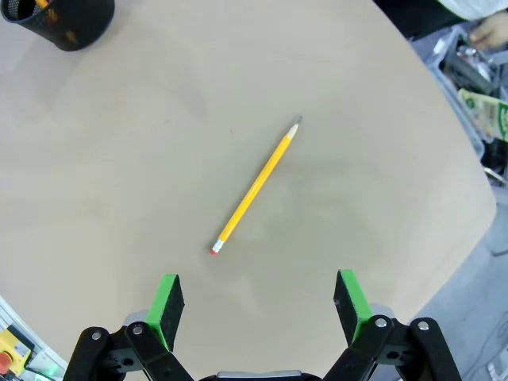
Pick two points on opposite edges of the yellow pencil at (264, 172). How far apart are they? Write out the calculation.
Physical size ≈ 16.0 cm
Edges: (212, 254), (301, 117)
Size in pixels = sqrt((301 - 212)^2 + (254 - 117)^2) = 163 px
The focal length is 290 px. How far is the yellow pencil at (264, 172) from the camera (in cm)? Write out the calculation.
Distance from the camera = focal length * physical size / size in pixels = 290 * 16.0 / 163 = 28.5 cm
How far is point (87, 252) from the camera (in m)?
0.272
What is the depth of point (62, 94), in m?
0.241
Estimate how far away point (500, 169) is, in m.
1.285
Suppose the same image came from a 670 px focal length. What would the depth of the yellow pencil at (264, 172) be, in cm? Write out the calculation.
Distance from the camera = focal length * physical size / size in pixels = 670 * 16.0 / 163 = 65.8 cm
